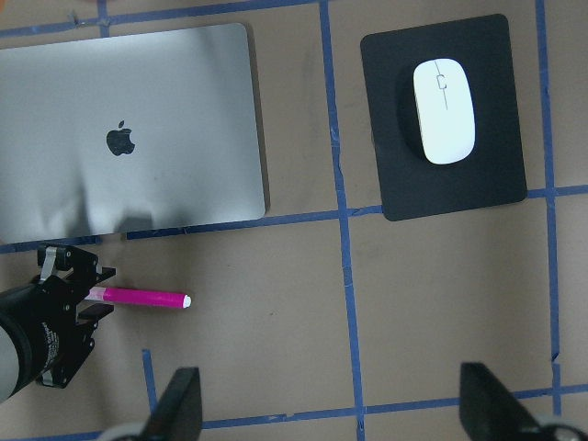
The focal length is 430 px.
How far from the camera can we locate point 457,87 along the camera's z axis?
0.451 m

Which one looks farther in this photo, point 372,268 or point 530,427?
point 372,268

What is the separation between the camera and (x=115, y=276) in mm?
496

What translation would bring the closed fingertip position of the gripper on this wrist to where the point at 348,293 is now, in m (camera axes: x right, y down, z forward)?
(0.050, 0.027, 0.337)

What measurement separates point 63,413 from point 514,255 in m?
0.567

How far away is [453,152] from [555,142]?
12.6cm

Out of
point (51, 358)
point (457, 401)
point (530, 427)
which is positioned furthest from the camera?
point (457, 401)

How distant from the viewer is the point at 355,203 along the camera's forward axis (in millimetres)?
487

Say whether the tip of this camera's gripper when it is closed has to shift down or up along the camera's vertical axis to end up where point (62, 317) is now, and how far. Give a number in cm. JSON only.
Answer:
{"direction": "down", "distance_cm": 2.5}

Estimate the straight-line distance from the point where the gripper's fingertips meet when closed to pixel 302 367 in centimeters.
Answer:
36.6

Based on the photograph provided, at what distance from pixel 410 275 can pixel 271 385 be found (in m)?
0.210

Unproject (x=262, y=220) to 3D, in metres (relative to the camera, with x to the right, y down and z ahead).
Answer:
(-0.038, -0.001, 0.488)

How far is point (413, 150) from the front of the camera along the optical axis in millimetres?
480

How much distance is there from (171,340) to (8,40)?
1.252 ft

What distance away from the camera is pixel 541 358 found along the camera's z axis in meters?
0.506

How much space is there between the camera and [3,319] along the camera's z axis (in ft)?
1.004

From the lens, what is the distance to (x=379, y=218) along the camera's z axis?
1.603ft

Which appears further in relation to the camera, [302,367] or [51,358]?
[302,367]

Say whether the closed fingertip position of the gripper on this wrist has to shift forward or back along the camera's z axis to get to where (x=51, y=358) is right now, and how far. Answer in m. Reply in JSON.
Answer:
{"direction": "forward", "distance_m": 0.183}

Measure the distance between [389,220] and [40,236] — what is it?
396 millimetres

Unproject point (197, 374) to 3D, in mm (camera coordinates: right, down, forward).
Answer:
(-33, 52, 143)

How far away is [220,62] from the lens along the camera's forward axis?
0.465 meters

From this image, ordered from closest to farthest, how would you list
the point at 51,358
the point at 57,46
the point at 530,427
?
the point at 530,427
the point at 51,358
the point at 57,46

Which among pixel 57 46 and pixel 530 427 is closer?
pixel 530 427

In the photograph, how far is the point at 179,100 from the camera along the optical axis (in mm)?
470

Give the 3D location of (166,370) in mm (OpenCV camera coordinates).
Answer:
(-153, 178, 507)

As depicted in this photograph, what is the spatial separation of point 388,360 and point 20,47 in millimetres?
545
